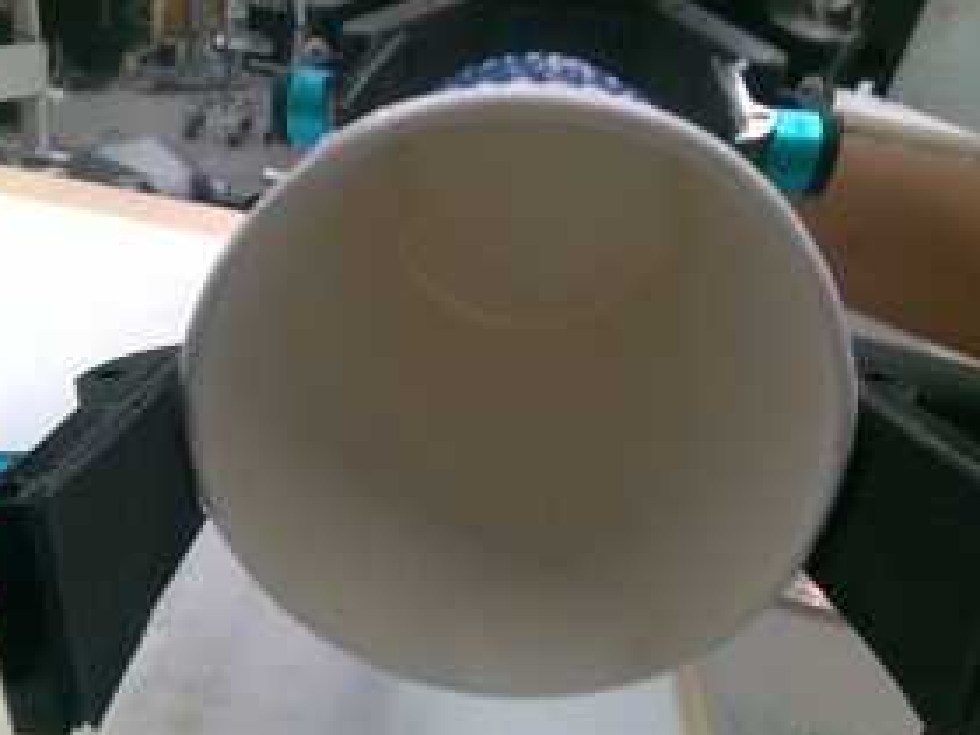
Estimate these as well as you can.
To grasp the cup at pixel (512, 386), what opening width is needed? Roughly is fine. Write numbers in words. Eight centimetres
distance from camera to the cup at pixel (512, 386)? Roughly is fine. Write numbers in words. Fourteen centimetres
